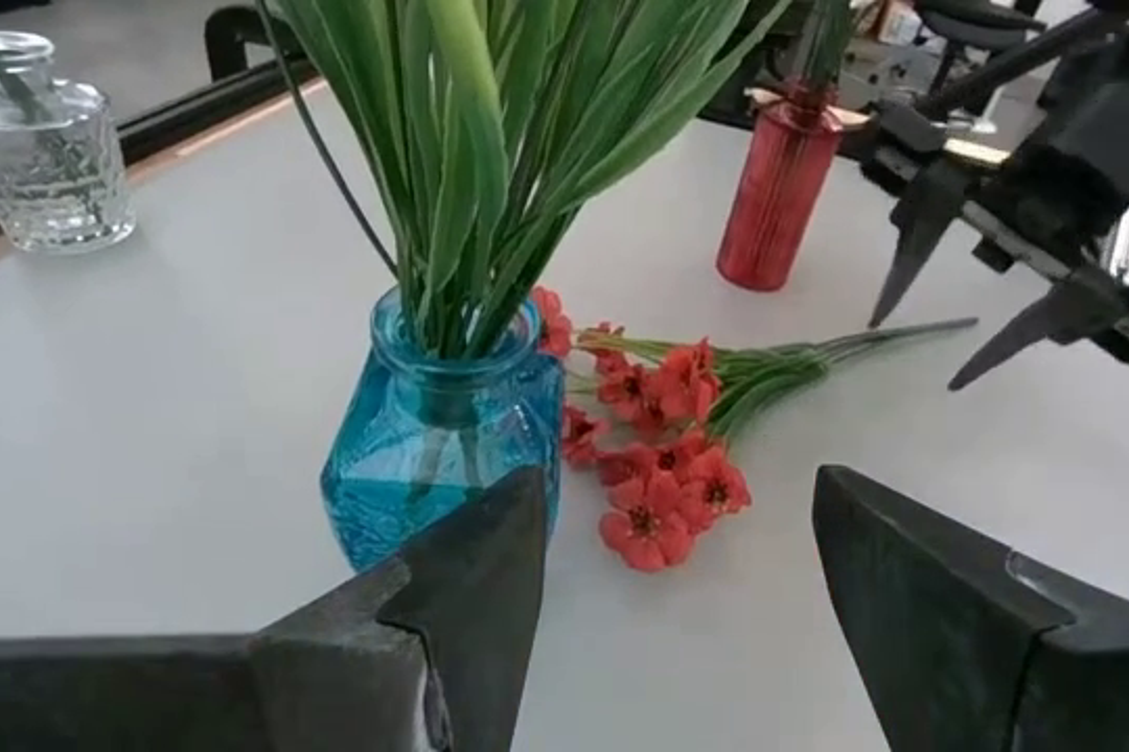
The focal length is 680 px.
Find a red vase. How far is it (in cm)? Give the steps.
Position in the image: (795, 136)
Endpoints: (746, 287), (805, 109)
Apparent size = sqrt((805 - 746)^2 + (287 - 109)^2) = 188 px
Real size: about 11.7 cm
Distance = focal length * real size / apparent size = 680 * 11.7 / 188 = 42.3 cm
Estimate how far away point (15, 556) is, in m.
0.24
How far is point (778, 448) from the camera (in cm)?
35.8
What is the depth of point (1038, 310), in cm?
34.7
